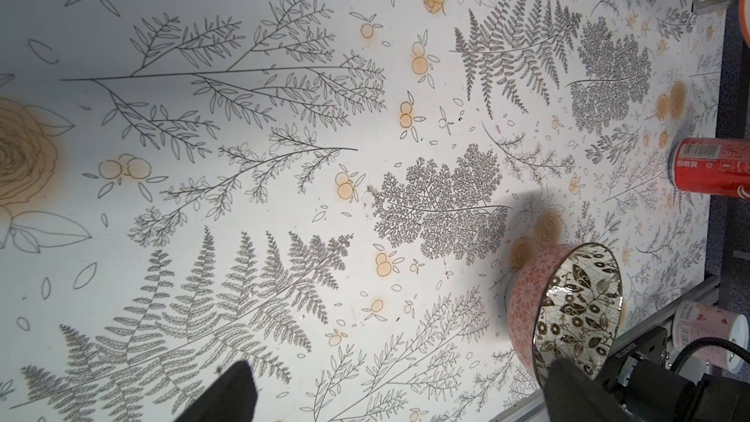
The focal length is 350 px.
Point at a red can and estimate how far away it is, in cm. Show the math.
Location: (742, 176)
Edges: (739, 197), (745, 139)
Apparent size = √((745 - 739)² + (197 - 139)²) = 58 px
Physical size ≈ 6.2 cm
Depth = focal length × physical size / apparent size = 350 × 6.2 / 58 = 37.4 cm
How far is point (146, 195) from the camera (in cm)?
16.6
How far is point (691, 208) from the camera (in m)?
0.50
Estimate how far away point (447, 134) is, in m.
0.26
